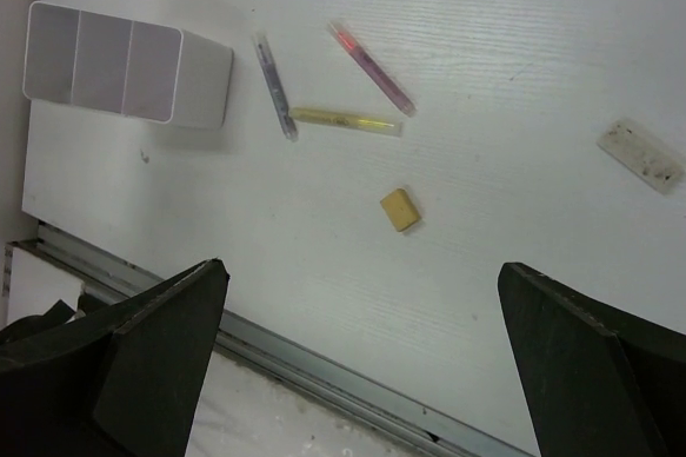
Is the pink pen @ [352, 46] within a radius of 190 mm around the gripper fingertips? No
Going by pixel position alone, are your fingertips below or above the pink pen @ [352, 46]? Below
